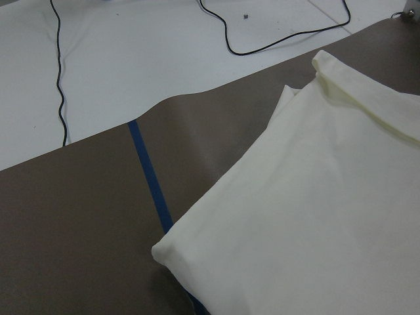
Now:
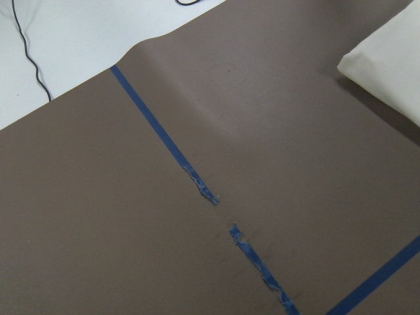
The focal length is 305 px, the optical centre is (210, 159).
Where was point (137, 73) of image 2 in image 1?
[156, 137]
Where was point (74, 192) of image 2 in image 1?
[32, 291]
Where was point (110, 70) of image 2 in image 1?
[128, 125]
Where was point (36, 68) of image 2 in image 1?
[62, 101]
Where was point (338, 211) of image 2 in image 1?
out of view
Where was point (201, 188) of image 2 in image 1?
out of view
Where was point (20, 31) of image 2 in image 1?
[58, 57]
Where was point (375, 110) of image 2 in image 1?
out of view
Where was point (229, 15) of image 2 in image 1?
[286, 80]
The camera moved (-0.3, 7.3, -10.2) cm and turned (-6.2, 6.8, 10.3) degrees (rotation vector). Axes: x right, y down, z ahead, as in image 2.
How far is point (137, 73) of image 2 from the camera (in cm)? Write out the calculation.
Match in image 1: (156, 137)
Lens distortion: small
Corrected for the turn = (156, 137) rotated by (6.2, -6.8, -10.3) degrees = (111, 116)
Parallax in y = 116 - 73 = 43 px
Pixels from centre = 116 - 159 = -43 px
Depth = (focal length * move down - pixels from centre * move ahead) / parallax = (305 * 7.3 - (-43) * (-10.2)) / 43 = (2226.5 - 438.6) / 43 = 1787.9 / 43 = 41.6 cm
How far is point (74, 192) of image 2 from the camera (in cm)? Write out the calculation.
Match in image 1: (32, 291)
Lens distortion: small
Corrected for the turn = (32, 291) rotated by (6.2, -6.8, -10.3) degrees = (15, 295)
Parallax in y = 295 - 192 = 103 px
Pixels from centre = 295 - 159 = 136 px
Depth = (focal length * move down - pixels from centre * move ahead) / parallax = (305 * 7.3 - 136 * (-10.2)) / 103 = (2226.5 - (-1387.2)) / 103 = 3613.7 / 103 = 35.1 cm
